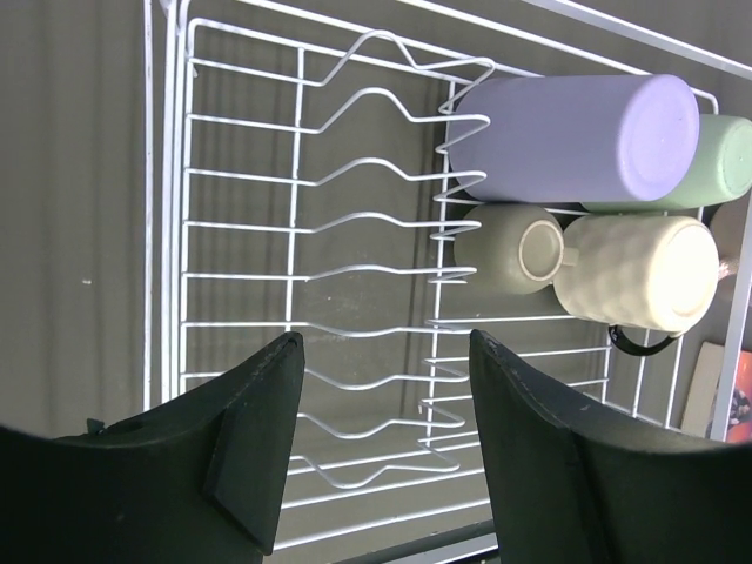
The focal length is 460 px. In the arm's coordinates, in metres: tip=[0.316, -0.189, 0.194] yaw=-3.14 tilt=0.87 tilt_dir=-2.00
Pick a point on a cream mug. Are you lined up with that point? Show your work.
Cream mug: at (515, 249)
Spot straight below the gripper: (273, 288)
Error right in the image ≈ 0.137 m
Error up in the image ≈ 0.025 m
Image right, in the arm's axes = (cos(yaw), sin(yaw)) = (cos(-3.14), sin(-3.14)) = (-1.000, -0.002)
Image up, in the arm's axes = (-sin(yaw), cos(yaw)) = (0.002, -1.000)
Move = error right · image right + error up · image up = 0.137 · (-1.000, -0.002) + 0.025 · (0.002, -1.000) = (-0.137, -0.025) m
Target = tip + move = (0.316, -0.189) + (-0.137, -0.025) = (0.179, -0.214) m
Length of the move = √((-0.137)² + (-0.025)²) = 0.139 m
Lined up (within 0.02 m)? 0.139 ≥ 0.02, so no
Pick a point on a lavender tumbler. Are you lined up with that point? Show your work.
Lavender tumbler: at (565, 138)
Spot straight below the gripper: (273, 288)
Error right in the image ≈ 0.127 m
Error up in the image ≈ 0.084 m
Image right, in the arm's axes = (cos(yaw), sin(yaw)) = (cos(-3.14), sin(-3.14)) = (-1.000, -0.002)
Image up, in the arm's axes = (-sin(yaw), cos(yaw)) = (0.002, -1.000)
Move = error right · image right + error up · image up = 0.127 · (-1.000, -0.002) + 0.084 · (0.002, -1.000) = (-0.127, -0.084) m
Target = tip + move = (0.316, -0.189) + (-0.127, -0.084) = (0.189, -0.273) m
Length of the move = √((-0.127)² + (-0.084)²) = 0.152 m
Lined up (within 0.02 m)? 0.152 ≥ 0.02, so no
